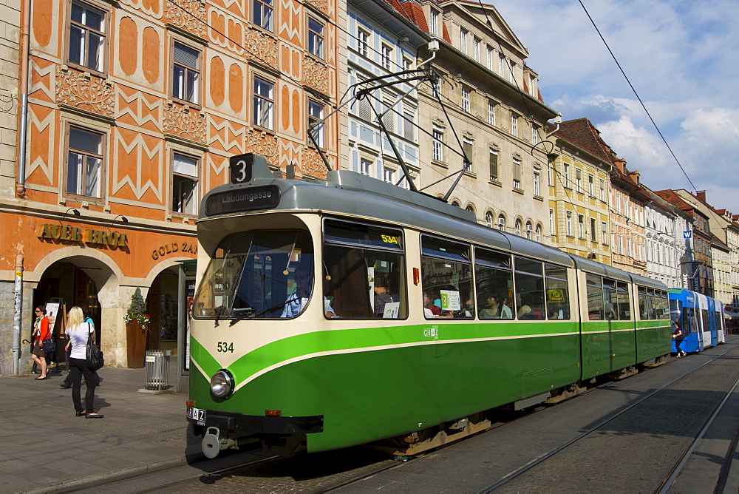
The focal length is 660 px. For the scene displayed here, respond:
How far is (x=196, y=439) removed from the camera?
8.65 metres

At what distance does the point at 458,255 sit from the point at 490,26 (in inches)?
1244

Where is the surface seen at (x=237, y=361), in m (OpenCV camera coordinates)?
(-1.27, 1.10, 6.33)

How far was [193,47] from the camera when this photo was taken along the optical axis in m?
19.6

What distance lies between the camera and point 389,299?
23.1ft

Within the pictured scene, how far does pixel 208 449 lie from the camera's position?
6.14m

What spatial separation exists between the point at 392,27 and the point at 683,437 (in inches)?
926

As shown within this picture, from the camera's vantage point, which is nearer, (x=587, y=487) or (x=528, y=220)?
(x=587, y=487)

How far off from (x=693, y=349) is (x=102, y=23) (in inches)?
1089

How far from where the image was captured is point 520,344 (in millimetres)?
10156

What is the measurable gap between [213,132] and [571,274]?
12.0 metres

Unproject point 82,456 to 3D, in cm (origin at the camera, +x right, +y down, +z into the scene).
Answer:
(-331, 242, 757)

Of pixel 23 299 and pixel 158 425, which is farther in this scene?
pixel 23 299

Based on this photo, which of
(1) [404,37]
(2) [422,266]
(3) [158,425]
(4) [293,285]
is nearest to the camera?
(4) [293,285]

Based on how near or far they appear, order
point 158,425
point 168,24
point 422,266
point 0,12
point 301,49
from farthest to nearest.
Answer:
point 301,49
point 168,24
point 0,12
point 158,425
point 422,266

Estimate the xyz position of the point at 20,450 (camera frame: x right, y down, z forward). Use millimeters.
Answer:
(-4115, 2399, 7742)

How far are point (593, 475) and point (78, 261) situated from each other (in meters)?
13.9

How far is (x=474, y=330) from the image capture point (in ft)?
28.2

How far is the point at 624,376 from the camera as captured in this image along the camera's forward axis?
723 inches

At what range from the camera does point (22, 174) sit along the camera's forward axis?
583 inches

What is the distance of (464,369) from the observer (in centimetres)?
829

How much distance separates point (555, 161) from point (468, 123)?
11.9 meters
